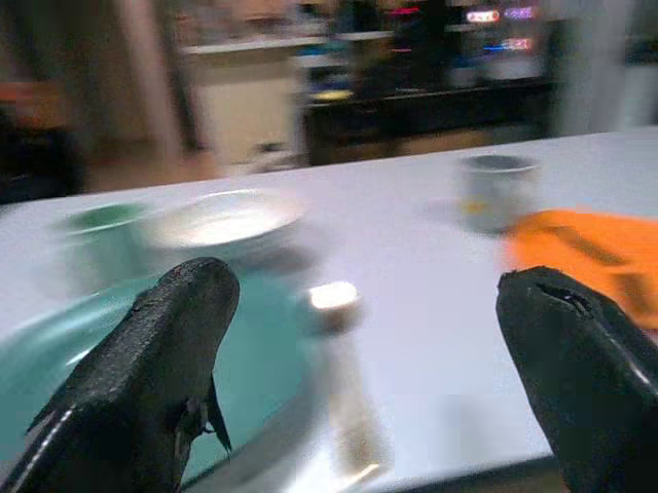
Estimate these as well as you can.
silver spoon (x, y) = (335, 339)
the surface at (594, 152) distance from the surface at (331, 418) (centimeters) = 85
the surface at (416, 369) depth from viewpoint (centimeters) = 31
